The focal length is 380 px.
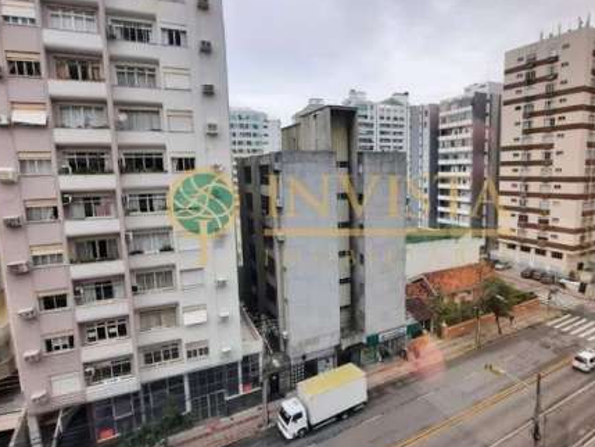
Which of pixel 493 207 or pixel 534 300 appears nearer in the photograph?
pixel 534 300

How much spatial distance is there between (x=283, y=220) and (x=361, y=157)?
424 cm

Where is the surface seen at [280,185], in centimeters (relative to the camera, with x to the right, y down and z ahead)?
(-53, -146, 1439)

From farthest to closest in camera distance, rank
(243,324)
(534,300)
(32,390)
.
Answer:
(534,300), (243,324), (32,390)

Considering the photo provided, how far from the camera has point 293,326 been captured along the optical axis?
596 inches

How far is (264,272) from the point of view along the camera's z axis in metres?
18.2

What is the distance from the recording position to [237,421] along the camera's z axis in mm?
14275

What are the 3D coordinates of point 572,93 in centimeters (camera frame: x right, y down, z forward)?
(1755, -828, 2200)

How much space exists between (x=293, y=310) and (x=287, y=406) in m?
3.39

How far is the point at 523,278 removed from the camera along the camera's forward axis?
26.0 meters

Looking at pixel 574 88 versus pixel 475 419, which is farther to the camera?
pixel 574 88

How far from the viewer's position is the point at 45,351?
12294 mm

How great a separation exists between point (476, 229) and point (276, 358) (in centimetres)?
2053

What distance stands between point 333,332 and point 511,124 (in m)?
22.0

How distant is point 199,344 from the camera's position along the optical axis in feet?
45.4

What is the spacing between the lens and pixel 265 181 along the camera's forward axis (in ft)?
53.9

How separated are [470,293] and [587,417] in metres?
9.59

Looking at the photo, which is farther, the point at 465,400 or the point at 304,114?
the point at 304,114

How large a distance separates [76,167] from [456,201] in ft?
102

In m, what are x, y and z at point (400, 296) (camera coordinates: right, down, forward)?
(4.79, 3.32, 16.92)

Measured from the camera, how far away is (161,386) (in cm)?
1373

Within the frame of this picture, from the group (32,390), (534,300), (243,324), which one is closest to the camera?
(32,390)

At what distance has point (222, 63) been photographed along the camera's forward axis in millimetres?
12818
